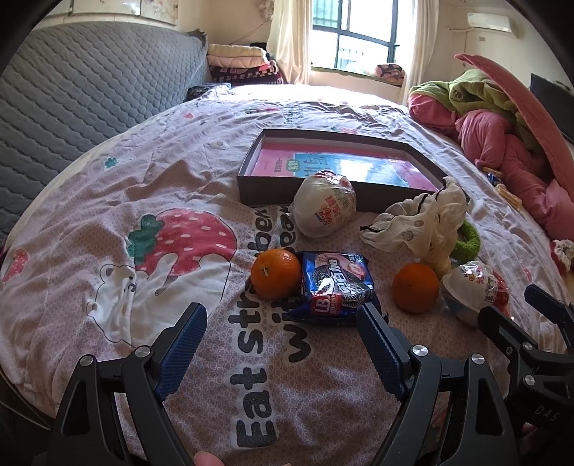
- proximity winner pixel (401, 177) vs pixel (310, 232): pixel (310, 232)
- camera-to-pixel (227, 232) distance (centimetres): 19
- more distant: pixel (107, 270) or pixel (466, 317): pixel (107, 270)
- measured distance pixel (205, 389) to pixel (107, 270) (centimetres): 15
- viewer distance to pixel (246, 370) (centimetres): 12
